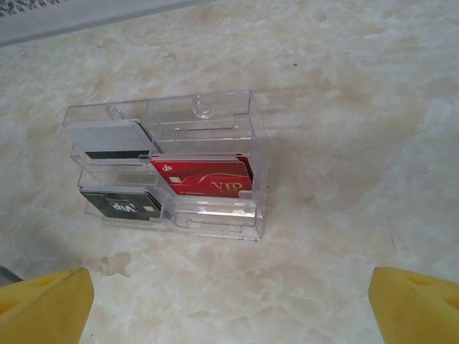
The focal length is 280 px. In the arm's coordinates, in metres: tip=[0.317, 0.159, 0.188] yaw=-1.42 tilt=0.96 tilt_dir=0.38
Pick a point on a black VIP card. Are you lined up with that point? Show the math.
Black VIP card: pixel (130, 206)
Where the gripper would land, going straight down: (293, 304)
Error right in the image ≈ -0.157 m
Error up in the image ≈ 0.098 m
Image right, in the arm's axes = (cos(yaw), sin(yaw)) = (cos(-1.42), sin(-1.42)) = (0.150, -0.989)
Image up, in the arm's axes = (-sin(yaw), cos(yaw)) = (0.989, 0.150)
Move = error right × image right + error up × image up = -0.157 × (0.150, -0.989) + 0.098 × (0.989, 0.150) = (0.073, 0.170) m
Goal = tip + move = (0.317, 0.159) + (0.073, 0.170) = (0.390, 0.329) m
Length of the move = √(0.073² + 0.170²) = 0.185 m
Lined up (within 0.02 m)? 0.185 ≥ 0.02, so no
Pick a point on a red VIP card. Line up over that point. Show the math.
Red VIP card: pixel (224, 178)
Where the gripper would land, going straight down: (293, 304)
Error right in the image ≈ -0.044 m
Error up in the image ≈ 0.102 m
Image right, in the arm's axes = (cos(yaw), sin(yaw)) = (cos(-1.42), sin(-1.42)) = (0.150, -0.989)
Image up, in the arm's axes = (-sin(yaw), cos(yaw)) = (0.989, 0.150)
Move = error right × image right + error up × image up = -0.044 × (0.150, -0.989) + 0.102 × (0.989, 0.150) = (0.094, 0.059) m
Goal = tip + move = (0.317, 0.159) + (0.094, 0.059) = (0.411, 0.218) m
Length of the move = √(0.094² + 0.059²) = 0.111 m
Lined up before moving (within 0.02 m)? 0.111 ≥ 0.02, so no
